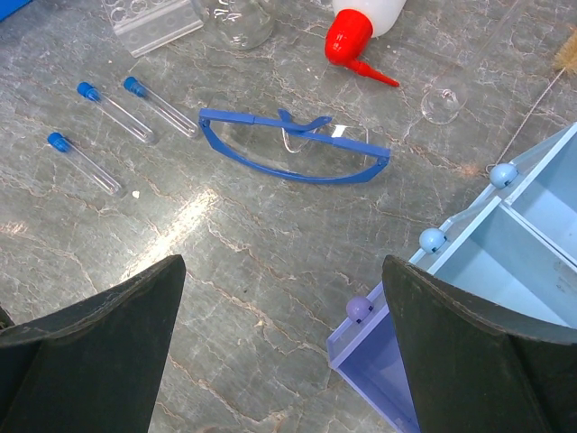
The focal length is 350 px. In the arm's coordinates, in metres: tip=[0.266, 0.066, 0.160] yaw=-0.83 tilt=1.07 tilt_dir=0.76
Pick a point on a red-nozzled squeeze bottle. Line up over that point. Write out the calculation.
Red-nozzled squeeze bottle: at (356, 31)
Going straight down, the gripper lands at: (290, 278)
Error right in the picture ≈ 0.056 m
Error up in the picture ≈ 0.195 m
Picture right, in the arm's axes = (cos(yaw), sin(yaw)) = (cos(-0.83), sin(-0.83)) = (0.675, -0.738)
Picture up, in the arm's axes = (-sin(yaw), cos(yaw)) = (0.738, 0.675)
Move = error right · picture right + error up · picture up = 0.056 · (0.675, -0.738) + 0.195 · (0.738, 0.675) = (0.182, 0.090) m
Target = tip + move = (0.266, 0.066) + (0.182, 0.090) = (0.448, 0.156) m
Length of the move = √(0.182² + 0.090²) = 0.203 m
Already lined up (within 0.02 m)? 0.203 ≥ 0.02, so no
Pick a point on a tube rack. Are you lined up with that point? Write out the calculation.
Tube rack: at (153, 13)
Going straight down, the gripper lands at: (290, 278)
Error right in the picture ≈ -0.116 m
Error up in the picture ≈ 0.227 m
Picture right, in the arm's axes = (cos(yaw), sin(yaw)) = (cos(-0.83), sin(-0.83)) = (0.675, -0.738)
Picture up, in the arm's axes = (-sin(yaw), cos(yaw)) = (0.738, 0.675)
Move = error right · picture right + error up · picture up = -0.116 · (0.675, -0.738) + 0.227 · (0.738, 0.675) = (0.089, 0.239) m
Target = tip + move = (0.266, 0.066) + (0.089, 0.239) = (0.355, 0.305) m
Length of the move = √(0.089² + 0.239²) = 0.255 m
Lined up (within 0.02 m)? 0.255 ≥ 0.02, so no
